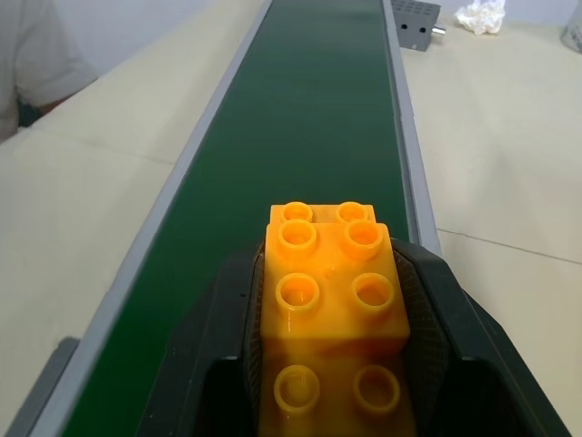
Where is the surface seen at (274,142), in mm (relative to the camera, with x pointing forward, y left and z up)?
(154, 7, 32)

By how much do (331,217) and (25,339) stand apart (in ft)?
0.52

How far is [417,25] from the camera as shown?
378 mm

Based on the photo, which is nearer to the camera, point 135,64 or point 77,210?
point 77,210

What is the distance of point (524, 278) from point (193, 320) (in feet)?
0.64

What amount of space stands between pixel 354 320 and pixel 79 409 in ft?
0.23

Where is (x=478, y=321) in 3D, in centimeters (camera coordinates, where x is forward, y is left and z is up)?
(6.2, -3.3, -1.8)

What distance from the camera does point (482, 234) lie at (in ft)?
0.71

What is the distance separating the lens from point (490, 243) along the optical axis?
0.21 m

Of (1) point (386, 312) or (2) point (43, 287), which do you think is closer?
(1) point (386, 312)

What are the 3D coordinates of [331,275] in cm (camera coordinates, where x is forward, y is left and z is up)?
(8.1, -0.9, -1.3)

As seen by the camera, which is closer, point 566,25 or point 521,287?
point 521,287

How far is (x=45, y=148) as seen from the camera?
26.4cm

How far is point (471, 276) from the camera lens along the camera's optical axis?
7.71 inches

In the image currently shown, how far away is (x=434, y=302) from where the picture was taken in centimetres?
6.6

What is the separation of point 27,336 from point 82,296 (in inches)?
1.07

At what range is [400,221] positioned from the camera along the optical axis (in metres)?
0.12

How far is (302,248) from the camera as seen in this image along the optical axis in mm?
83

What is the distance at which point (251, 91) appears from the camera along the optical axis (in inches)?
7.14

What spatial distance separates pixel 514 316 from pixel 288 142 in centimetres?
14.1

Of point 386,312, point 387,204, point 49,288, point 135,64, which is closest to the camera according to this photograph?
point 386,312

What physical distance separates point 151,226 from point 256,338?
7.0 centimetres

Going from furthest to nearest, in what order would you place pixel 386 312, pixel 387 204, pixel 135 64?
pixel 135 64 > pixel 387 204 > pixel 386 312
